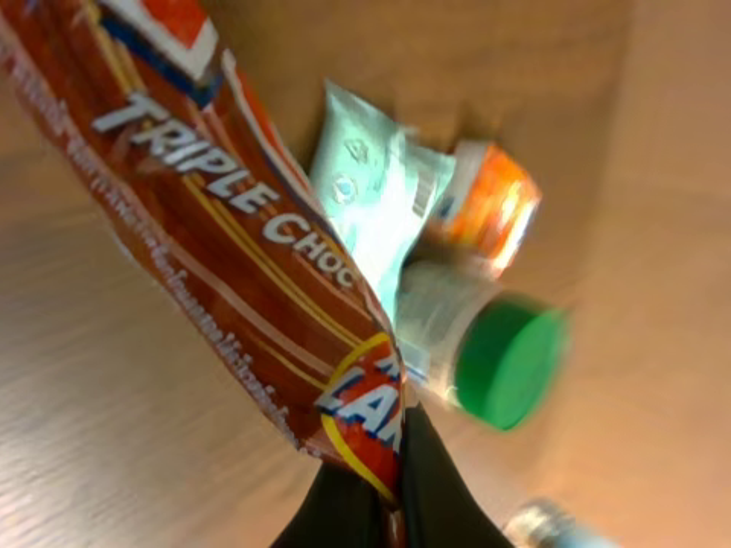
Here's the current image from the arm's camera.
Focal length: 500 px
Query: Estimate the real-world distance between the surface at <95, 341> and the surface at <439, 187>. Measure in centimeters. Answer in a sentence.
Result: The surface at <439, 187> lies at a distance from the surface at <95, 341> of about 16.0 centimeters.
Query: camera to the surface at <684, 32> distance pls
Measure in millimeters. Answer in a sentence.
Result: From the lens, the surface at <684, 32> is about 343 millimeters away.
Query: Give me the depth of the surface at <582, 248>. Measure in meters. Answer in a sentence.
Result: The surface at <582, 248> is at a depth of 0.430 meters.
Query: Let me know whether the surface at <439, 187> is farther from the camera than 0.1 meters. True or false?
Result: True.
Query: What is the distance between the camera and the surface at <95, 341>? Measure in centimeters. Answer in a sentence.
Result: The surface at <95, 341> is at a depth of 17.5 centimeters.
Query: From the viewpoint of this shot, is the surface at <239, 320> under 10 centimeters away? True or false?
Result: True.
